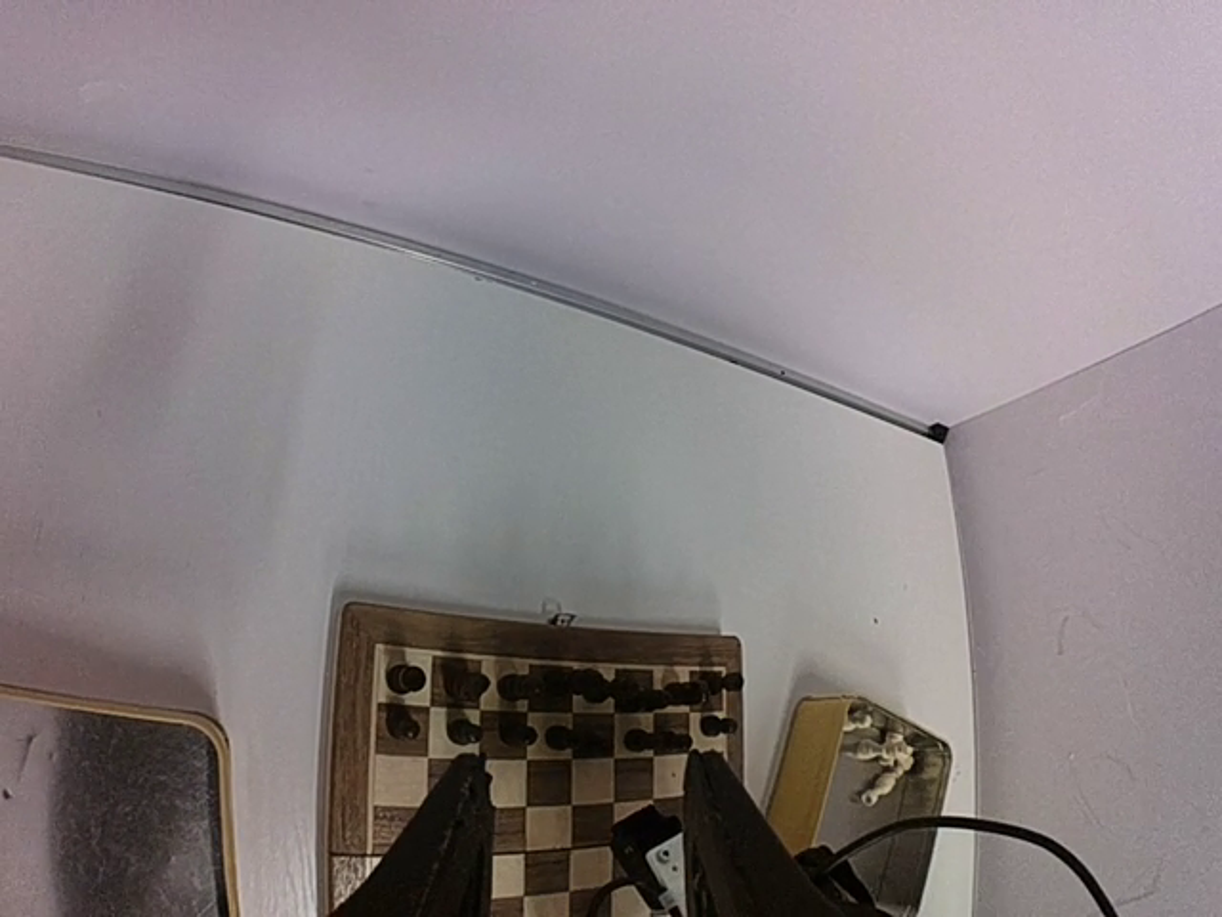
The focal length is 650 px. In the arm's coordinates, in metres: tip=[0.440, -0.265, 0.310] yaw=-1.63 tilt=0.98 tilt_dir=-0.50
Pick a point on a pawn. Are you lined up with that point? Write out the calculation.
Pawn: at (464, 734)
Spot straight below the gripper: (309, 717)
Offset right in the picture: about 0.080 m
Offset up in the picture: about -0.001 m
Picture right, in the arm's axes = (cos(yaw), sin(yaw)) = (cos(-1.63), sin(-1.63)) = (-0.059, -0.998)
Picture up, in the arm's axes = (-sin(yaw), cos(yaw)) = (0.998, -0.059)
Move = offset right * picture right + offset up * picture up = 0.080 * (-0.059, -0.998) + (-0.001) * (0.998, -0.059) = (-0.006, -0.080) m
New position = tip + move = (0.440, -0.265) + (-0.006, -0.080) = (0.434, -0.345) m
Length of the move = sqrt((-0.006)^2 + (-0.080)^2) = 0.080 m
Lined up (within 0.02 m)? 0.080 >= 0.02, so no
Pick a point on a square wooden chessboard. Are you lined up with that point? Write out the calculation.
Square wooden chessboard: at (558, 801)
Spot straight below the gripper: (309, 717)
Offset right in the picture: about 0.148 m
Offset up in the picture: about -0.044 m
Picture right, in the arm's axes = (cos(yaw), sin(yaw)) = (cos(-1.63), sin(-1.63)) = (-0.059, -0.998)
Picture up, in the arm's axes = (-sin(yaw), cos(yaw)) = (0.998, -0.059)
Move = offset right * picture right + offset up * picture up = 0.148 * (-0.059, -0.998) + (-0.044) * (0.998, -0.059) = (-0.053, -0.145) m
New position = tip + move = (0.440, -0.265) + (-0.053, -0.145) = (0.387, -0.410) m
Length of the move = sqrt((-0.053)^2 + (-0.145)^2) = 0.154 m
Lined up (within 0.02 m)? 0.154 >= 0.02, so no
